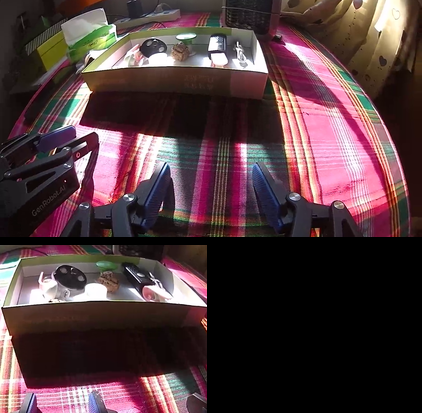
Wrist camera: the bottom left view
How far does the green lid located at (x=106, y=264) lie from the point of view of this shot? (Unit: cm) Approx. 24 cm.
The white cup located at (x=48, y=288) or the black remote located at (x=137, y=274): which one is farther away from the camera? The black remote.
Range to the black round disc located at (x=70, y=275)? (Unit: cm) Approx. 23 cm.
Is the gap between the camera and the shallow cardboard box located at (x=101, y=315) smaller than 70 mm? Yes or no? No.
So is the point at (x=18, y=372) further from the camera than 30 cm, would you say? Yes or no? No.
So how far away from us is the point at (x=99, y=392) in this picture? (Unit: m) Approx. 0.13 m.
